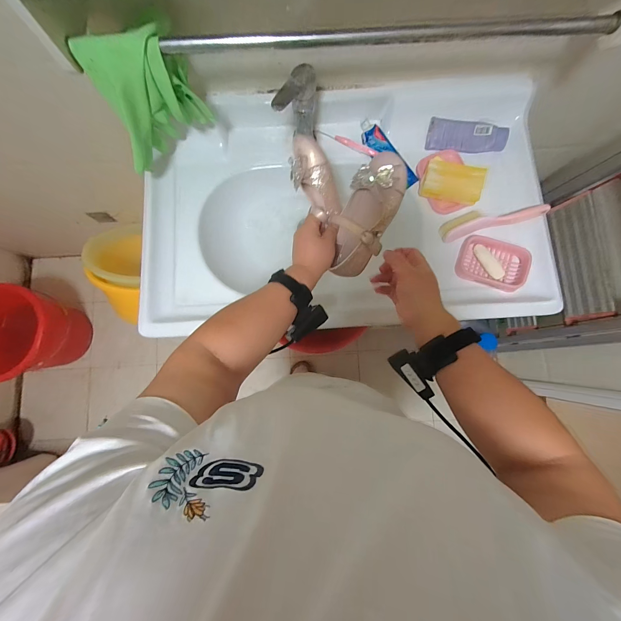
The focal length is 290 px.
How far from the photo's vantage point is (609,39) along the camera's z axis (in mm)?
414

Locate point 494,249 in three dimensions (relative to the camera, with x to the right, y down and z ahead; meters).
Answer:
(0.375, -0.124, 0.590)

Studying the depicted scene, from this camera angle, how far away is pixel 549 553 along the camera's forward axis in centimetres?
17.4

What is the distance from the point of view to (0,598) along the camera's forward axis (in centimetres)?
12.0

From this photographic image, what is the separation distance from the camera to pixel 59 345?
1.148m

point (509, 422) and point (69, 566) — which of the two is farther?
point (509, 422)

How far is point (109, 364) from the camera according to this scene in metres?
1.409

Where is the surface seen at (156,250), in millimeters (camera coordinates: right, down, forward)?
(-304, -118, 572)

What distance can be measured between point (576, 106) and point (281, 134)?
2.556 ft

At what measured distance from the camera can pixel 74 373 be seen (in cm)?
129.6

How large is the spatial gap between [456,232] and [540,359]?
78.3cm

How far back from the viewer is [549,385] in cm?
103.3

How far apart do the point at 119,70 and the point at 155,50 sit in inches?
2.25

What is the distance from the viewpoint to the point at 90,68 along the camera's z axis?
38.8 centimetres

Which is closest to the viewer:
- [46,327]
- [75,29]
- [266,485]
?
[266,485]

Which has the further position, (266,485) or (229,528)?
(266,485)

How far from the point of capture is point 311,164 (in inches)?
17.29

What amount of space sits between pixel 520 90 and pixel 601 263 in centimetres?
49.1

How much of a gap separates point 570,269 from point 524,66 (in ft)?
1.785

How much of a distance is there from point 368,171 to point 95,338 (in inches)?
57.75

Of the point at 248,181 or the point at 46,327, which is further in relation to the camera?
the point at 46,327

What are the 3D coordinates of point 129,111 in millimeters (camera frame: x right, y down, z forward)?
(-282, -309, 450)

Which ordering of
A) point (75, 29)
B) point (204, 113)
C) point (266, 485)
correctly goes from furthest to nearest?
point (204, 113), point (75, 29), point (266, 485)
